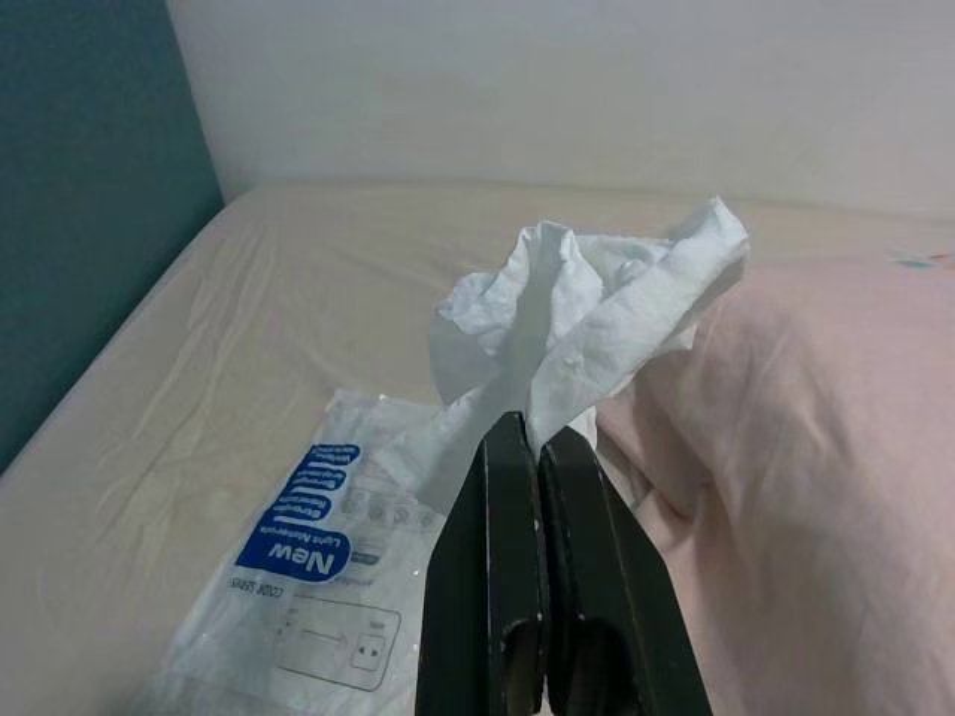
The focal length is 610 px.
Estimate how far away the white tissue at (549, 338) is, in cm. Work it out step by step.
Real size ≈ 7.1 cm
Endpoints: (405, 485), (648, 238)
Apparent size = √((648 − 405)² + (485 − 238)²) = 346 px
Depth = focal length × real size / apparent size = 610 × 7.1 / 346 = 12.5 cm
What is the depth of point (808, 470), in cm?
34.8
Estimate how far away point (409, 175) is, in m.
0.888
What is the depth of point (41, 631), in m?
0.434
